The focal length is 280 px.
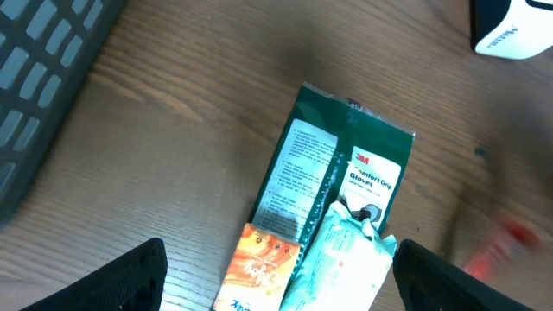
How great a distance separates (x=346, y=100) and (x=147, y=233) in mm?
244

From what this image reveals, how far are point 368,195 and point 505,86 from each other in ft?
0.801

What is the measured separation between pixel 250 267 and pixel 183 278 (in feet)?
0.237

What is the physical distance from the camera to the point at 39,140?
0.738 feet

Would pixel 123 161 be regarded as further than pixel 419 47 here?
No

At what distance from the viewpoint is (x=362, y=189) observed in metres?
0.287

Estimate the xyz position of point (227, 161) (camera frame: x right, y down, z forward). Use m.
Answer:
(-0.051, 0.006, 0.280)

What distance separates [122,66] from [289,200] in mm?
210

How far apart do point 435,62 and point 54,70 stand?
1.266ft

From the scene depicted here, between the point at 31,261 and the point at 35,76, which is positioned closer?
the point at 35,76

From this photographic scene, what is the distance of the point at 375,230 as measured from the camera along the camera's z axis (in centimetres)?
27.2

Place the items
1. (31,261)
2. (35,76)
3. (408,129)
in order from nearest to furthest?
(35,76)
(31,261)
(408,129)

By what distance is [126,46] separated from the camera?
0.277m

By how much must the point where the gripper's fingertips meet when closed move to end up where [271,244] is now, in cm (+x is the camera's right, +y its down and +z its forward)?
(-0.5, 4.2, 14.3)

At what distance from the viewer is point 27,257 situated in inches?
9.44

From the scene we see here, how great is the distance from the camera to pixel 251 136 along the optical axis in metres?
0.287

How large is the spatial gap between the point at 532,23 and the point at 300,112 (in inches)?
10.89

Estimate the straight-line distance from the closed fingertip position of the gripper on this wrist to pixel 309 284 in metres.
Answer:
0.174

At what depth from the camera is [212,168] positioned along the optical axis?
0.906 ft

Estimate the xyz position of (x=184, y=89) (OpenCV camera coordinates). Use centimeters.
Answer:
(-9.5, -6.7, 28.2)

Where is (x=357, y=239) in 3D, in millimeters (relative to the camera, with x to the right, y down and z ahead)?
(71, 75, 252)

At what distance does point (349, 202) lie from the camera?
28.2 cm

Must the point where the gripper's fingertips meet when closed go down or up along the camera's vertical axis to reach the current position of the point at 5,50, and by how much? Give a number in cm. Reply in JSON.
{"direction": "up", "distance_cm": 9.3}

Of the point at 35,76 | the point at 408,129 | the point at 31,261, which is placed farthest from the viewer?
the point at 408,129

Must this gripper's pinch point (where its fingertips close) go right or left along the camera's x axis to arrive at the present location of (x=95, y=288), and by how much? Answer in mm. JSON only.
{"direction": "left", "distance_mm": 41}

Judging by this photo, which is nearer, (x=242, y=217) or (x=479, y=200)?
(x=242, y=217)

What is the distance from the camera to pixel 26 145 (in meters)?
0.208
